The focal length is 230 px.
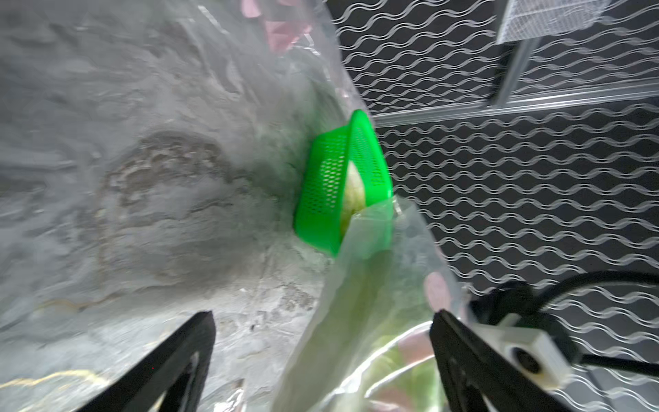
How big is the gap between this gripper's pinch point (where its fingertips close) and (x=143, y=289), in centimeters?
18.4

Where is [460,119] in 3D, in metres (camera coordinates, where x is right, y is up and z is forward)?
(0.481, 0.248, 0.815)

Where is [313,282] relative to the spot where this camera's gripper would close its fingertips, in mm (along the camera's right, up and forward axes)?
(-23, -112, 360)

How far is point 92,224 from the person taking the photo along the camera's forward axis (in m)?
0.17

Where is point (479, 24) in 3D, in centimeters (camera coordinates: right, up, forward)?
(33.8, 34.8, 50.2)

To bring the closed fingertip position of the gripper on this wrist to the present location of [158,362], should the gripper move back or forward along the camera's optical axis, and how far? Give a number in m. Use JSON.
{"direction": "back", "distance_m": 0.027}

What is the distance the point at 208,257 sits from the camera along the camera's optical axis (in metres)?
0.25

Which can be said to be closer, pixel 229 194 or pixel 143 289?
pixel 143 289

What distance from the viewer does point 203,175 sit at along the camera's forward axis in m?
0.24

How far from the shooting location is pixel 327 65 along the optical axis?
500 mm

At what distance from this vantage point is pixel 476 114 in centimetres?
78.9

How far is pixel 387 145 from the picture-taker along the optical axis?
92.0 cm

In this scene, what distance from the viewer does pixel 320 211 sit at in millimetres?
358

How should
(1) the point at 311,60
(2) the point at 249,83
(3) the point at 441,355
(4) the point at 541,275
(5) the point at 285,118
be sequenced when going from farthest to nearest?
(4) the point at 541,275 > (1) the point at 311,60 > (5) the point at 285,118 > (2) the point at 249,83 > (3) the point at 441,355

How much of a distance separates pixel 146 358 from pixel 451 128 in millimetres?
946

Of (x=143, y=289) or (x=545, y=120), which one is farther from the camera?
(x=545, y=120)

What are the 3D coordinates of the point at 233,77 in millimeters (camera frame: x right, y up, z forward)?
(-109, 131, 274)

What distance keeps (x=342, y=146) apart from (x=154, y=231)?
0.27 m

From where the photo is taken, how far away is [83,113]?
0.524 feet

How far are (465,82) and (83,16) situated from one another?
32.18 inches

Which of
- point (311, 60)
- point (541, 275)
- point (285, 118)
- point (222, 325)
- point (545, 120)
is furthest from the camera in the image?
point (545, 120)

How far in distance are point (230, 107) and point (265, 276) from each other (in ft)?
0.71

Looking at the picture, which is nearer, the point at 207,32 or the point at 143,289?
the point at 143,289

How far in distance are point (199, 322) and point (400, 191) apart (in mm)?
840

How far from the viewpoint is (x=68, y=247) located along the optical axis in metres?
0.15

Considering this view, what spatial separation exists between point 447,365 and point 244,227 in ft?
0.84

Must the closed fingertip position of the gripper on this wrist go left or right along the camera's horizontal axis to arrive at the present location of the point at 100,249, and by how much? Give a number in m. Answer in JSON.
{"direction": "left", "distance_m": 0.165}
